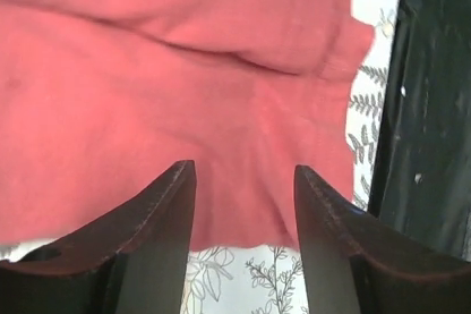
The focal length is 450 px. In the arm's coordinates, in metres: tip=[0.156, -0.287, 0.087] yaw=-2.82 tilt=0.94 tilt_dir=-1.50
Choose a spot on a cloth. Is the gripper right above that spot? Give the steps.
Cloth: at (123, 10)
Going straight down, the gripper lands at: (206, 162)
Offset right in the image ≈ -0.036 m
Offset up in the image ≈ 0.067 m
Image right, in the arm's axes = (cos(yaw), sin(yaw)) = (cos(-2.82), sin(-2.82)) = (-0.949, -0.316)
Image up, in the arm's axes = (-sin(yaw), cos(yaw)) = (0.316, -0.949)
Move = offset right * image right + offset up * image up = -0.036 * (-0.949, -0.316) + 0.067 * (0.316, -0.949) = (0.055, -0.052) m
Target = tip + move = (0.156, -0.287) + (0.055, -0.052) = (0.211, -0.339) m
Distance to move = sqrt(0.055^2 + (-0.052)^2) = 0.076 m
Lined up (within 0.02 m)? 0.076 >= 0.02, so no
